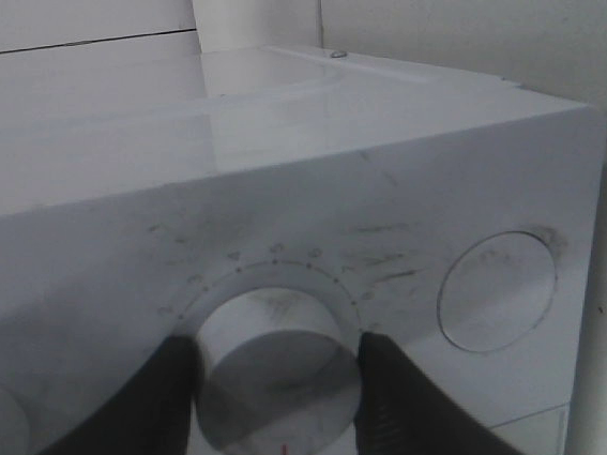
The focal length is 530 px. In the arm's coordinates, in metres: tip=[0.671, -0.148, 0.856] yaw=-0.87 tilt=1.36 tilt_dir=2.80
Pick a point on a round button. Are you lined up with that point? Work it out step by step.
Round button: at (499, 288)
Going straight down, the gripper lands at: (273, 375)
Error right in the picture ≈ -0.011 m (measured in the arm's xy plane; from this camera angle, the point appears right of the landing spot)
Error up in the picture ≈ -0.005 m (measured in the arm's xy plane; from this camera angle, the point appears above the landing spot)
Picture right, in the arm's axes = (cos(yaw), sin(yaw)) = (cos(-0.87), sin(-0.87)) = (0.645, -0.764)
Picture up, in the arm's axes = (-sin(yaw), cos(yaw)) = (0.764, 0.645)
Move = error right × picture right + error up × picture up = -0.011 × (0.645, -0.764) + (-0.005) × (0.764, 0.645) = (-0.011, 0.005) m
Target = tip + move = (0.671, -0.148) + (-0.011, 0.005) = (0.660, -0.143) m
Distance to move = √((-0.011)² + 0.005²) = 0.012 m
Lined up (within 0.02 m)? 0.012 < 0.02, so yes
